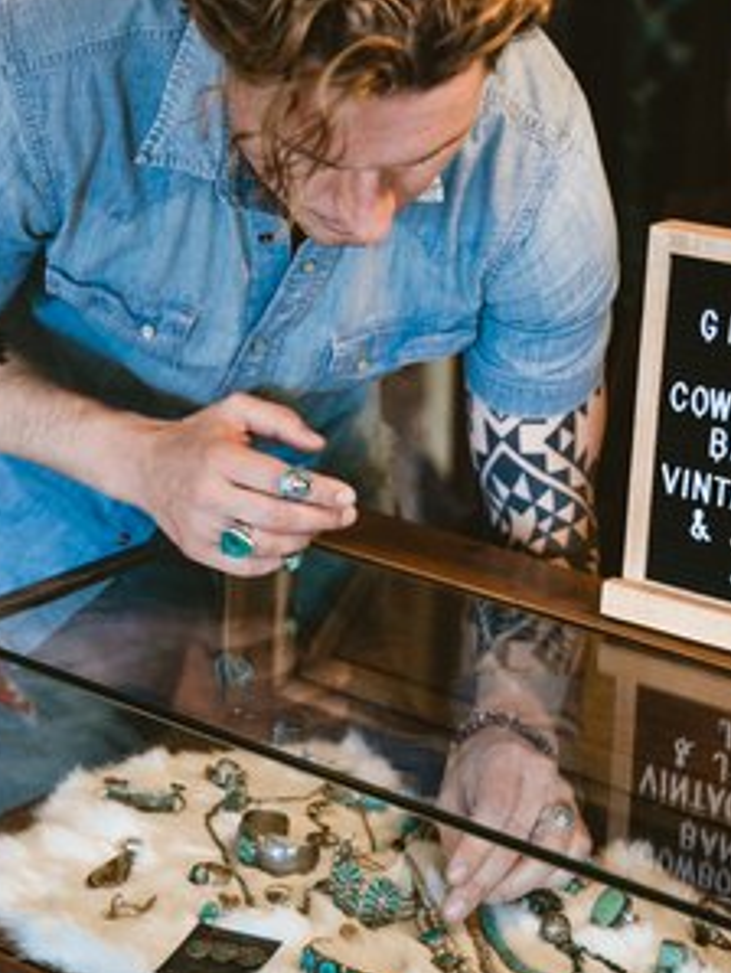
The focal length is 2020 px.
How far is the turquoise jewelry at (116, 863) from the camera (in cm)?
153.4
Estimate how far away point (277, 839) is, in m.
1.51
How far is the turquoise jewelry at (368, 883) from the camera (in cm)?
147.9
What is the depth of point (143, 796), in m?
1.55
